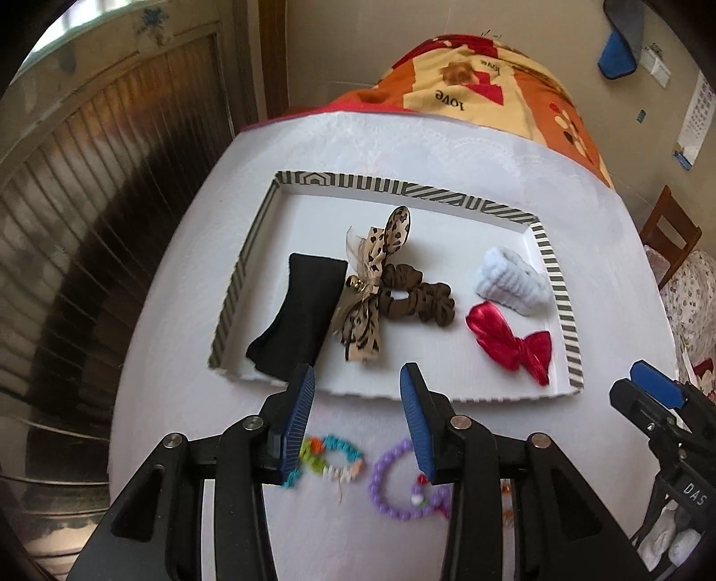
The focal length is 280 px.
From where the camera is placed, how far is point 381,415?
0.666 ft

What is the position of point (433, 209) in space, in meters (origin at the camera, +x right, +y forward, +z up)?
(0.090, 0.309, 0.108)

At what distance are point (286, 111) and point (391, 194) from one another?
22.22 inches

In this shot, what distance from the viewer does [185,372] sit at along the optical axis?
20.0 cm

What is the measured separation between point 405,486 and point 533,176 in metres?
0.429

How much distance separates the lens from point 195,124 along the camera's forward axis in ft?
1.149

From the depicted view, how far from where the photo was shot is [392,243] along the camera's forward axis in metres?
0.242

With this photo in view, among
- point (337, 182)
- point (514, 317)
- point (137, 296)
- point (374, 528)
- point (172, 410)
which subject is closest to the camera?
point (374, 528)

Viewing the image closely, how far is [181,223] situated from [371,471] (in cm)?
32.8

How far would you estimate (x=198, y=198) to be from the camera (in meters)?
0.291

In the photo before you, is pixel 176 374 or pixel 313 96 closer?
pixel 176 374

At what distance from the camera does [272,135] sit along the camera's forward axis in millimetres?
335

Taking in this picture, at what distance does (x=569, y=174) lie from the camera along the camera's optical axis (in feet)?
1.085

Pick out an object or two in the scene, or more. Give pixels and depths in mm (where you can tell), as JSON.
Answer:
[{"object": "multicoloured bead bracelet", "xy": [331, 458]}, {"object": "brown scrunchie", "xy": [385, 292], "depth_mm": 231}, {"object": "wooden chair", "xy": [676, 211]}, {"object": "purple bead bracelet", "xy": [403, 483]}, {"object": "black headband", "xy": [300, 313], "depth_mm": 202}, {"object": "red bow", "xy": [510, 344], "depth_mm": 217}]

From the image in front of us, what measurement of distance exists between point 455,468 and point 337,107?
0.422 meters

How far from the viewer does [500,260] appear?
22.8 cm

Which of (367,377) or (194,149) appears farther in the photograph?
(194,149)

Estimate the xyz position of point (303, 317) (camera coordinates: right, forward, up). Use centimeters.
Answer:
(-4.1, 20.0, -1.3)
